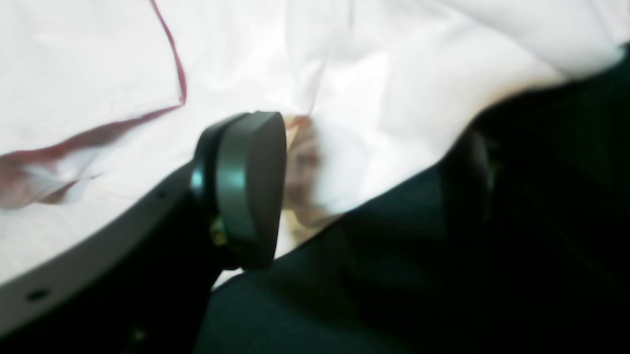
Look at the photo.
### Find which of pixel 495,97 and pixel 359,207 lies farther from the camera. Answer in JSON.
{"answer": "pixel 359,207"}

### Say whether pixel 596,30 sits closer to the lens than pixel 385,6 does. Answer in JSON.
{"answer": true}

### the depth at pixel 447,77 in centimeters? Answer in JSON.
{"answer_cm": 8.7}

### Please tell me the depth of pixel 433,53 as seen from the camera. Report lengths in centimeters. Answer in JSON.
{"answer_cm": 8.8}

